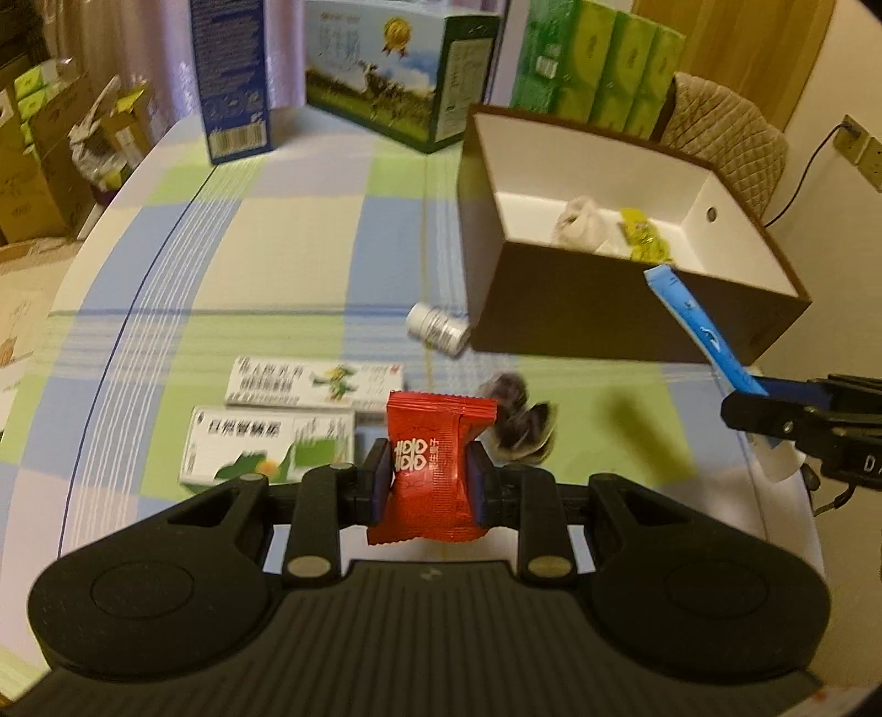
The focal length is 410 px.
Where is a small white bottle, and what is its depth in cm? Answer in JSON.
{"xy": [439, 330], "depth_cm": 32.3}
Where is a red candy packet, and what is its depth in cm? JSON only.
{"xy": [433, 458], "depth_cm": 14.0}
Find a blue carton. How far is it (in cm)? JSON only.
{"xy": [232, 78], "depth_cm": 37.9}
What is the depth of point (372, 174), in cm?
47.9
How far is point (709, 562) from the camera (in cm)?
5.2
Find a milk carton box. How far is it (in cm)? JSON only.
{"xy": [397, 72], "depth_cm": 44.8}
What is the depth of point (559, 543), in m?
0.07
